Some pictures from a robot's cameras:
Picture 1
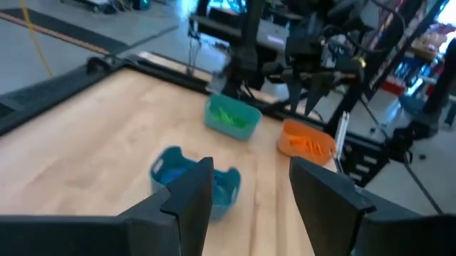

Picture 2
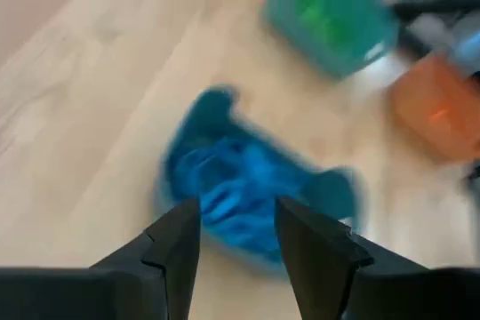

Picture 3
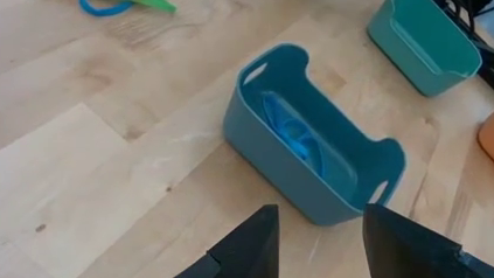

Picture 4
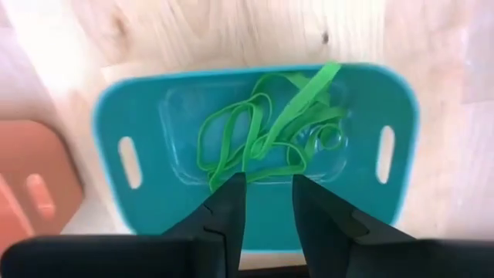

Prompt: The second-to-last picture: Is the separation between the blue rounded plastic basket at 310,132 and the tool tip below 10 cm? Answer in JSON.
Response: {"value": false}

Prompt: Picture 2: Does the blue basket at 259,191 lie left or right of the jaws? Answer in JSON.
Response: {"value": "right"}

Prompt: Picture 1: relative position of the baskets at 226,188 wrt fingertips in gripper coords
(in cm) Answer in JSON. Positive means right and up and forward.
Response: {"right_cm": -1.7, "up_cm": -21.3, "forward_cm": 29.8}

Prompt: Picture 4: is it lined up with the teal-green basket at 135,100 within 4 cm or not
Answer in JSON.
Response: {"value": false}

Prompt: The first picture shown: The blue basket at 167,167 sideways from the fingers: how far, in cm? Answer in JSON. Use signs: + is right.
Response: {"right_cm": -13.1}

